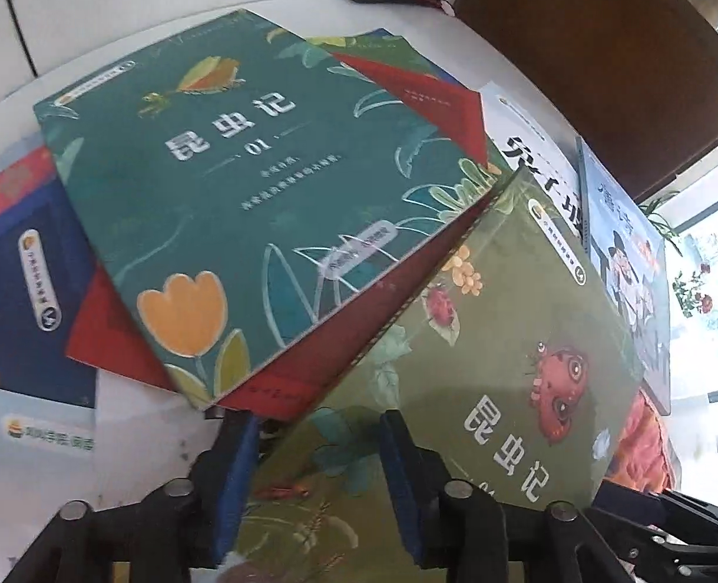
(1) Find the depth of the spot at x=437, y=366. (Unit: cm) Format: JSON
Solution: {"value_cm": 12.9}
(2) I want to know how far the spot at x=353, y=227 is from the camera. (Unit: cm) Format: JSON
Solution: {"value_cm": 14.0}
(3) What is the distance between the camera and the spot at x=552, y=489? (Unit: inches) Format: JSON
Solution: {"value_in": 5.5}
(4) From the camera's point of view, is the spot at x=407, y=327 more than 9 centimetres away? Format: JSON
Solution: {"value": true}
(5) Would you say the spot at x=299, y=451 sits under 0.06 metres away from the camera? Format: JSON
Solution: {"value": false}
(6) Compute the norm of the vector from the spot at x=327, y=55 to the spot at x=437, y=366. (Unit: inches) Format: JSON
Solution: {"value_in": 7.2}
